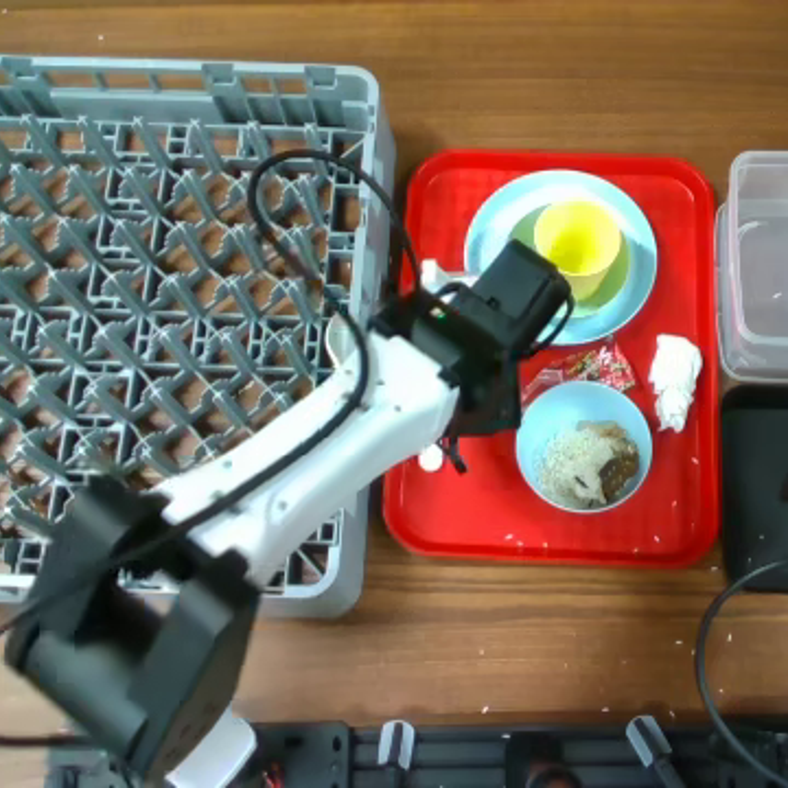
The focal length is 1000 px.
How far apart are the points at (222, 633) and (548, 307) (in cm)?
33.5
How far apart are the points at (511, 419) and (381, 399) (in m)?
0.244
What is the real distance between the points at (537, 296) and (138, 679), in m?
0.341
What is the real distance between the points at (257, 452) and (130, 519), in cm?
7.2
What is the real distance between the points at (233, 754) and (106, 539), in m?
0.283
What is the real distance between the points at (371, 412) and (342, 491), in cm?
4.4
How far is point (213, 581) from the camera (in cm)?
42.4
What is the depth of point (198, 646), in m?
0.421
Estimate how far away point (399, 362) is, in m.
0.552
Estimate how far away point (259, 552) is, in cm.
44.5
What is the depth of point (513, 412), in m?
0.763
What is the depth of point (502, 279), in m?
0.649
